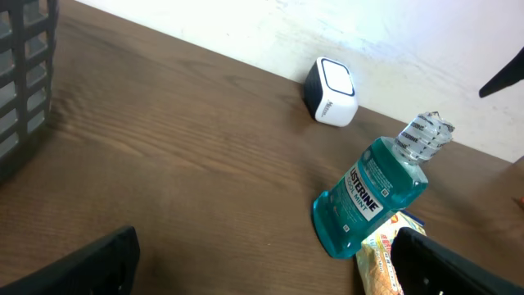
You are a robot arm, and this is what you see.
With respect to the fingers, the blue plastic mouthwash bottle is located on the right.
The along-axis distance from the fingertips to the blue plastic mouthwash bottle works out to 133 mm.
